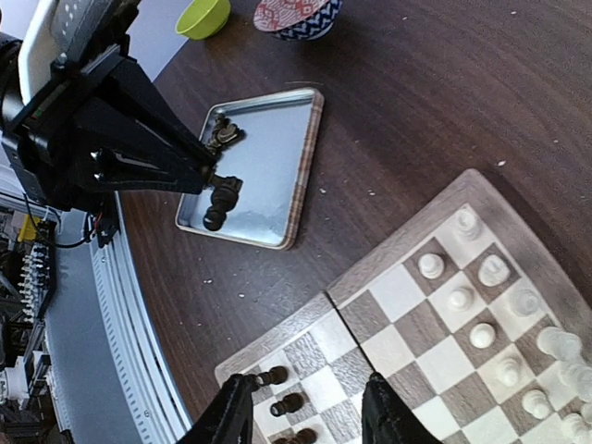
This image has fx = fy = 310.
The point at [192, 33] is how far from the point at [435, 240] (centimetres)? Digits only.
50.1
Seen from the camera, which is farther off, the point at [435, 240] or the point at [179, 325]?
point at [179, 325]
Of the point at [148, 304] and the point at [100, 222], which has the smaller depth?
point at [148, 304]
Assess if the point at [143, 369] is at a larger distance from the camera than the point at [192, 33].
nope
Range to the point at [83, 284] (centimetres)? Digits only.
51.2
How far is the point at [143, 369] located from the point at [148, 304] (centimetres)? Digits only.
9.3
